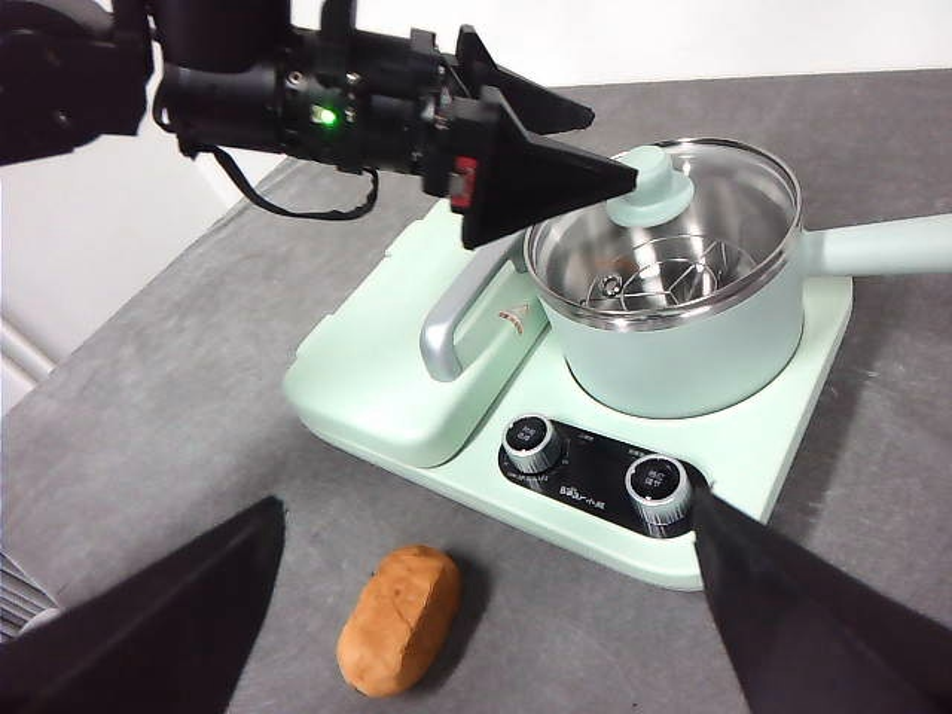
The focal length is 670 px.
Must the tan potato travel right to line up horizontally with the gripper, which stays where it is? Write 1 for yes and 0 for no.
1
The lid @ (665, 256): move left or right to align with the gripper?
left
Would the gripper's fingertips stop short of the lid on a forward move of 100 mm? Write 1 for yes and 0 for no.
1
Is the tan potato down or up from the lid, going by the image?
down
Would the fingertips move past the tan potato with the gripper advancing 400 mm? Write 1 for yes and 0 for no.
1
